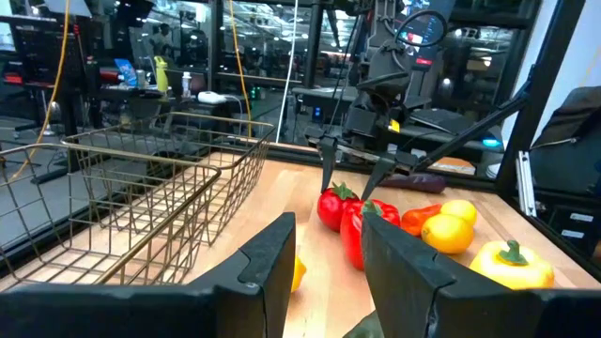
<question>Could you figure out which of the spot at (228, 232) and the spot at (168, 64) is farther away?</question>
<answer>spot at (168, 64)</answer>
<question>For this image, determine the depth of the spot at (24, 118). Answer in meters. A rough figure will do.</question>
<answer>2.8</answer>
<question>Which is farther from the spot the photo was taken from, the spot at (381, 120) or the spot at (213, 51)?</question>
<answer>spot at (213, 51)</answer>
